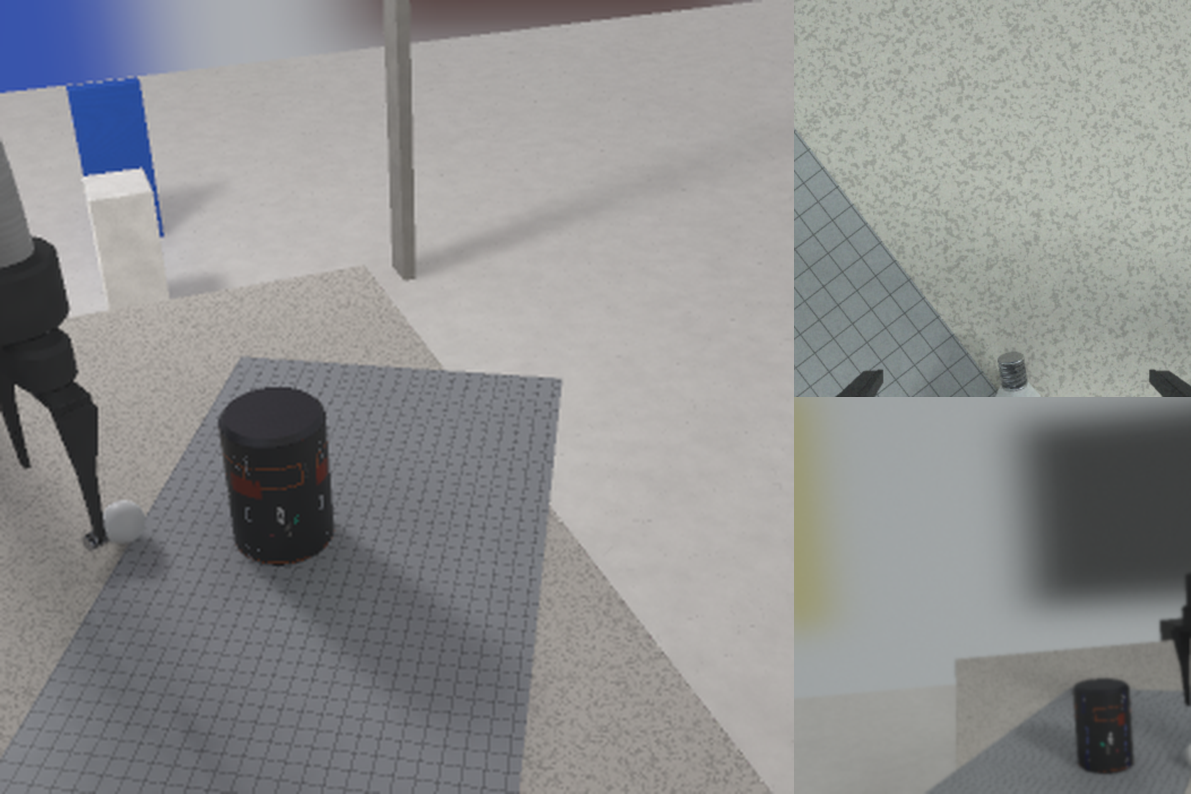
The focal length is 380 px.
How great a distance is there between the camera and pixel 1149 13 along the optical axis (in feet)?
0.696

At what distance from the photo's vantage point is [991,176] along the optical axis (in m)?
0.210

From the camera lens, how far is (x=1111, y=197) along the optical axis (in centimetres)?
21.0

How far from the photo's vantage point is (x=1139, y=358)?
0.685 feet

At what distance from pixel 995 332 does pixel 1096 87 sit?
14.6cm

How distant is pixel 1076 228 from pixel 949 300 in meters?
0.080

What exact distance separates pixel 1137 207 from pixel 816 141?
0.179 metres

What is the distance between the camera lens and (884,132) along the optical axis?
0.209 m

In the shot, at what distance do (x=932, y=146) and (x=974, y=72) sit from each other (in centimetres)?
4.7

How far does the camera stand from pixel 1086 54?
0.693ft

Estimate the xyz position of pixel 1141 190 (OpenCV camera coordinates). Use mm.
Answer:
(83, -4, 210)

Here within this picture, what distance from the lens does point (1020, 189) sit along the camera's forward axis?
0.210 m

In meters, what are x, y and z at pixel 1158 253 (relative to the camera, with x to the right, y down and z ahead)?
(0.092, 0.031, 0.210)

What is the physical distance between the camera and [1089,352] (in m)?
0.209

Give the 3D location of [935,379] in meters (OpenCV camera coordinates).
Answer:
(-0.031, 0.098, 0.207)

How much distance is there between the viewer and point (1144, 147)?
211mm
